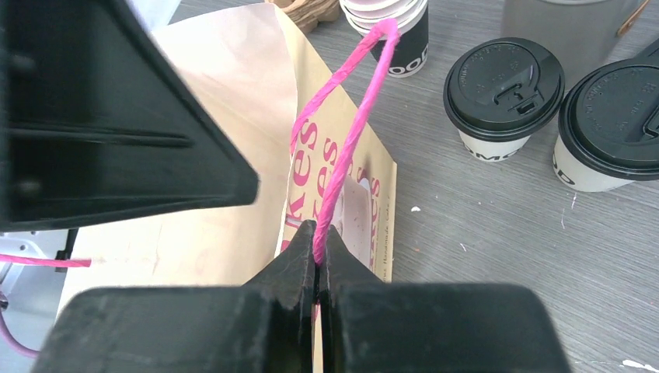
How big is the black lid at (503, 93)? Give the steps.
Real size ≈ 8.7 cm
Edges: (498, 141), (509, 37)
Apparent size = sqrt((509 - 498)^2 + (141 - 37)^2) = 105 px
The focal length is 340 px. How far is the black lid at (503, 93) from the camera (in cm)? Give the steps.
Distance = focal length * real size / apparent size = 340 * 8.7 / 105 = 28.2 cm
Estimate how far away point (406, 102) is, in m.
0.423
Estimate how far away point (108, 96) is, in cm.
9.7
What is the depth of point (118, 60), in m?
0.097
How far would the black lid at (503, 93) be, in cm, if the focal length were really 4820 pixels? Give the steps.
Distance = focal length * real size / apparent size = 4820 * 8.7 / 105 = 399.4 cm
